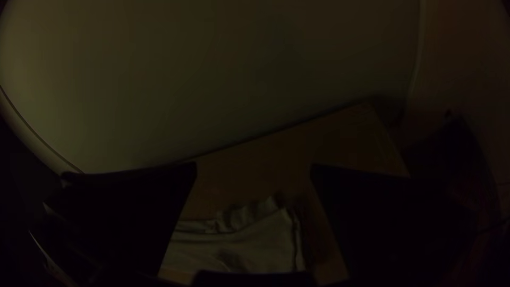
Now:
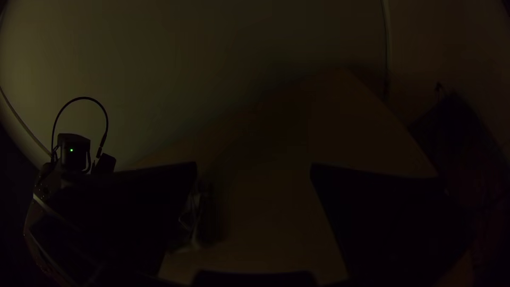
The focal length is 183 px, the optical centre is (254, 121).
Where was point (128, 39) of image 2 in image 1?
[142, 57]
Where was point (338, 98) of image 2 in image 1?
[362, 144]
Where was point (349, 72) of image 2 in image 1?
[375, 113]
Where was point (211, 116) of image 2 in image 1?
[231, 137]
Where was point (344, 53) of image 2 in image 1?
[371, 87]
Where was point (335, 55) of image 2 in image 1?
[363, 89]
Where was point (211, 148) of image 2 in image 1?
[232, 175]
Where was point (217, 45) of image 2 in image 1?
[246, 74]
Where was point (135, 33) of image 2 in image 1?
[150, 51]
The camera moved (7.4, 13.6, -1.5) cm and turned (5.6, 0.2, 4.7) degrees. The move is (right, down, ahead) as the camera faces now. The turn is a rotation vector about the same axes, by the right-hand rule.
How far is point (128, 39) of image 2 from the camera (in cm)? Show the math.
Match in image 1: (142, 57)
Lens distortion: too large to triangulate
Depth by eye ≈ 38.6 cm
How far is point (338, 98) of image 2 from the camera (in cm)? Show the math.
Match in image 1: (362, 144)
Lens distortion: too large to triangulate
Depth by eye ≈ 43.0 cm
